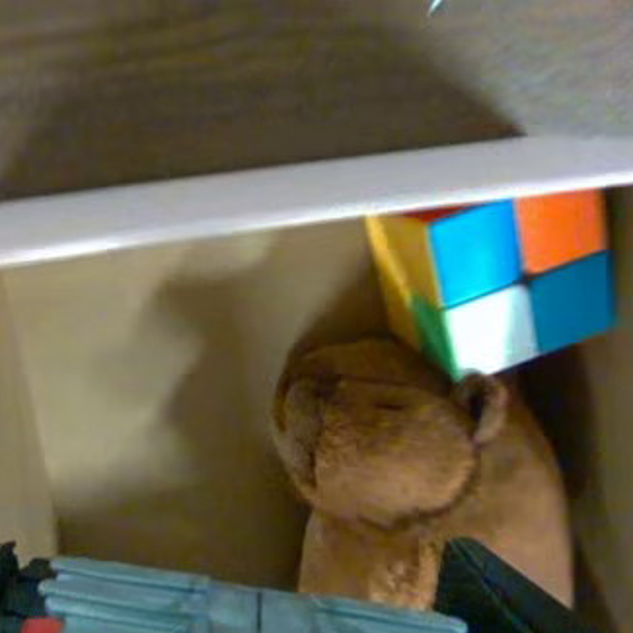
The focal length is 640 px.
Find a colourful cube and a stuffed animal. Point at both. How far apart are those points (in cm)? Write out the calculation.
Colourful cube: pixel (493, 269), depth ≈ 16.9 cm
Stuffed animal: pixel (419, 460), depth ≈ 16.8 cm
Offset across the image ≈ 5.5 cm
Depth offset = 16.9 - 16.8 = 0.1 cm
Total distance = sqrt(offset across the image^2 + depth offset^2) = sqrt(5.5^2 + 0.1^2) = 5.5 cm
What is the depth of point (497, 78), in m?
0.206
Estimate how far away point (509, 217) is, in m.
0.166
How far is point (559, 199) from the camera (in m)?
0.167
